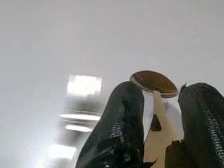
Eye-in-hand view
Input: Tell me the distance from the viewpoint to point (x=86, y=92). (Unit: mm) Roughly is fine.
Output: 252 mm
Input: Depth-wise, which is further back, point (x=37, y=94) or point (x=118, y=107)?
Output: point (x=37, y=94)
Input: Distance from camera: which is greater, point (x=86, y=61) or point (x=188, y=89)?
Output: point (x=86, y=61)
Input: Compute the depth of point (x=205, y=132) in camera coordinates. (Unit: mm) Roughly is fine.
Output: 68 mm
